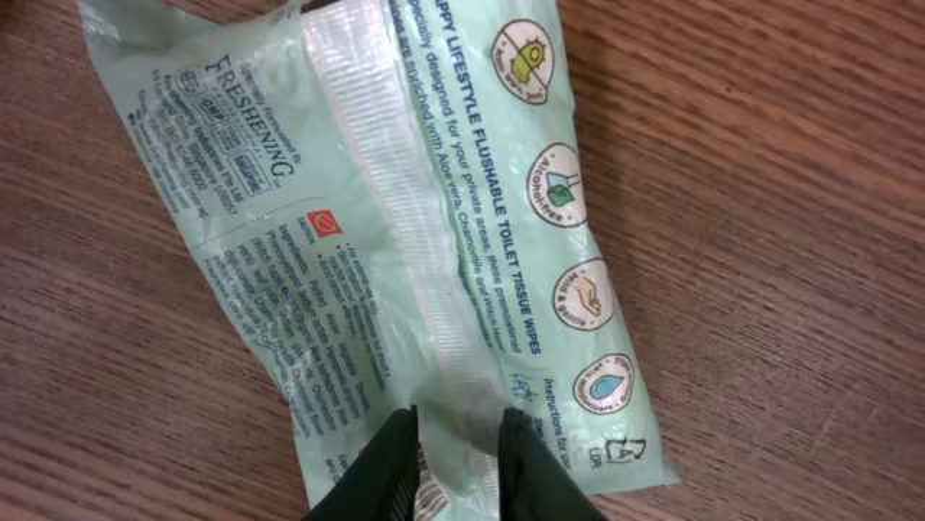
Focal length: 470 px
left/right shift for the teal packet at 351,130: Left by 1.9 cm.
